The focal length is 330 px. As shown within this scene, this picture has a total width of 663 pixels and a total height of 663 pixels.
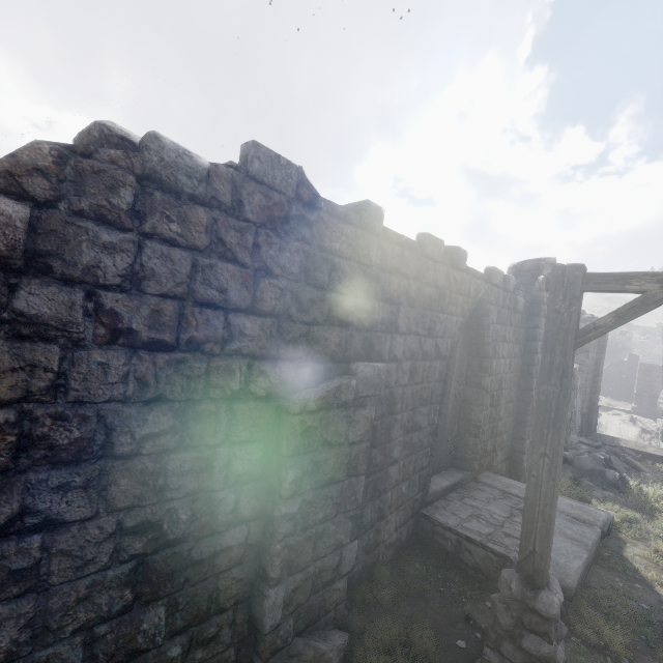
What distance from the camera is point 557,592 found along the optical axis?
144 inches

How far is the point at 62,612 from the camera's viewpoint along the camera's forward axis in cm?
230

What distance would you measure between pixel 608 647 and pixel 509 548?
1444 mm

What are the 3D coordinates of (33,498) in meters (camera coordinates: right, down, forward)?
(-1.92, 1.08, 2.13)

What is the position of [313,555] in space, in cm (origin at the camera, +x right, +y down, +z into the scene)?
(-20, 252, 372)

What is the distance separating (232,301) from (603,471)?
14099 mm

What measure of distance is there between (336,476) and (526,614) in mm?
2500

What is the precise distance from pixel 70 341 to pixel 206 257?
1136mm

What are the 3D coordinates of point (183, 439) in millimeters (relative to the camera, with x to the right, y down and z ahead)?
(-1245, 913, 2797)

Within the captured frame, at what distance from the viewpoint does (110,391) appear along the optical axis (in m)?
2.38

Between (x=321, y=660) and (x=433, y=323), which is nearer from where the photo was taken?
(x=321, y=660)

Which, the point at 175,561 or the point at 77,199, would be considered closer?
the point at 77,199

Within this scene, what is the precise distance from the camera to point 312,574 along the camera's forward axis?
3740 millimetres

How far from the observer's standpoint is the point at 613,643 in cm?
439

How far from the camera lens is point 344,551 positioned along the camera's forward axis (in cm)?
411

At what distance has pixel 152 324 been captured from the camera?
255cm

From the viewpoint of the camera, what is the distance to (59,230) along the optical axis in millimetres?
2123

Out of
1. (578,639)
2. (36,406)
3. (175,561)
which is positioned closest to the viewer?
(36,406)

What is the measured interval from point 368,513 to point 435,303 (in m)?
3.45

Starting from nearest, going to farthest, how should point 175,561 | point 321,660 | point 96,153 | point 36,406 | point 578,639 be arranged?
point 36,406
point 96,153
point 175,561
point 321,660
point 578,639

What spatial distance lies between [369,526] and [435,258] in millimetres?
4193

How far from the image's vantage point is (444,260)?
223 inches

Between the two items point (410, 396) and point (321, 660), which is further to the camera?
point (410, 396)
